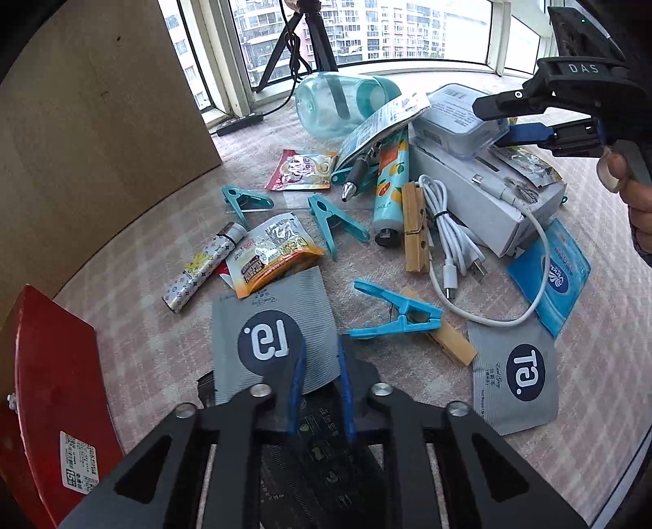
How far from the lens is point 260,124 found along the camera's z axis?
29.0cm

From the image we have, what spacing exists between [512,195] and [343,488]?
0.199 m

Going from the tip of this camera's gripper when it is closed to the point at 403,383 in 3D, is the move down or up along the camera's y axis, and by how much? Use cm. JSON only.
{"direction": "down", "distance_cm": 2.4}

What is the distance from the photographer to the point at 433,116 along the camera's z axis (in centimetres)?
15.4

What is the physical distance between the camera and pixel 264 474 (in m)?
0.094

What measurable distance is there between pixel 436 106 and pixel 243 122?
0.248 metres

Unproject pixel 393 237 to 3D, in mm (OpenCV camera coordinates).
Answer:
(46, -24, 157)

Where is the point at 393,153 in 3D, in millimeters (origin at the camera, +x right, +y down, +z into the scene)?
(55, -92, 170)

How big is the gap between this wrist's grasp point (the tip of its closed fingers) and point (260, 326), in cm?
3.5

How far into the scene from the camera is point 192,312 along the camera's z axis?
0.158 meters

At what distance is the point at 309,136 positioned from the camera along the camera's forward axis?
25.5cm

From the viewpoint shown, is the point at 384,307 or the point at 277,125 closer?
the point at 384,307

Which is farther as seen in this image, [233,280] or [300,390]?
[233,280]

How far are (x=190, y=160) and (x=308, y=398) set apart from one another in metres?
0.254

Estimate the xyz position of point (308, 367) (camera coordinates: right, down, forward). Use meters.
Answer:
(-0.007, 0.046, 0.119)

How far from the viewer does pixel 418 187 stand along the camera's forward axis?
157mm

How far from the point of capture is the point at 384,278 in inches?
6.15

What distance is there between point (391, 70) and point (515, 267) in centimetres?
48.3

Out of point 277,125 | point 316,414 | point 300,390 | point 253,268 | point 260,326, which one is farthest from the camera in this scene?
point 277,125

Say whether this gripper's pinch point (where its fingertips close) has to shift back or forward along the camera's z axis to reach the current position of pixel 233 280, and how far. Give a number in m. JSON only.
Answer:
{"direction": "forward", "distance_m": 0.028}

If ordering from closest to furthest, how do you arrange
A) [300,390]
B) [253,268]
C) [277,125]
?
[300,390], [253,268], [277,125]

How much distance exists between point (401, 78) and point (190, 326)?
21.25 inches

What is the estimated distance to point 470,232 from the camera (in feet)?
0.517

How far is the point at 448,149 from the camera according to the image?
0.156 m

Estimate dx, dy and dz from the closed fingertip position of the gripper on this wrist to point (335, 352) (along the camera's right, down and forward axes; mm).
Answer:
(7, 4, -10)

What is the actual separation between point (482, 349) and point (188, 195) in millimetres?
287

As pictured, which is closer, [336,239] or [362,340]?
[362,340]
